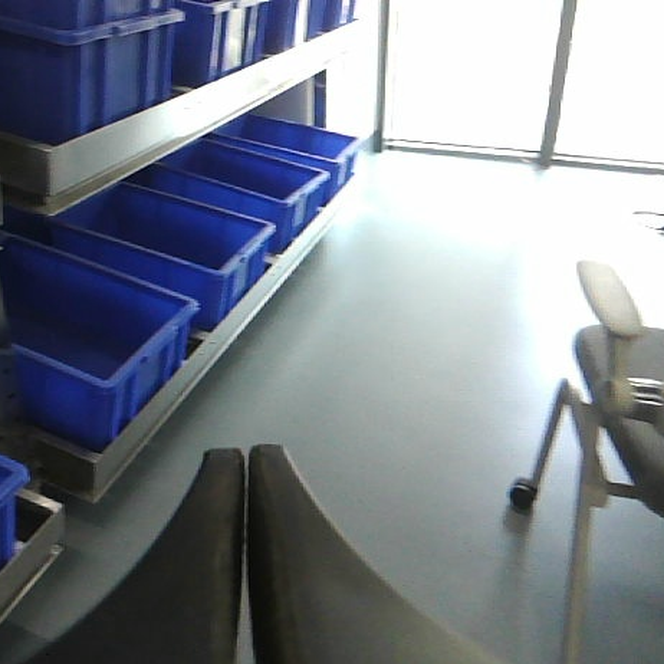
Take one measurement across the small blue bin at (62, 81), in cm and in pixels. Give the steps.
True size ≈ 15.5 cm
Opposite edges: (61, 141), (64, 31)
Apparent size = √((64 - 61)² + (141 - 31)²) = 110 px
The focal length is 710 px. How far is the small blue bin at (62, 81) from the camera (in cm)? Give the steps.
Depth = focal length × true size / apparent size = 710 × 15.5 / 110 = 100.0 cm
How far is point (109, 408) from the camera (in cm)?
124.9
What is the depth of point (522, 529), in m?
1.40
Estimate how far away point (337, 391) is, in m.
1.85
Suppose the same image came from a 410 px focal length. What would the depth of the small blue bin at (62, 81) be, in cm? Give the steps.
Depth = focal length × true size / apparent size = 410 × 15.5 / 110 = 57.8 cm
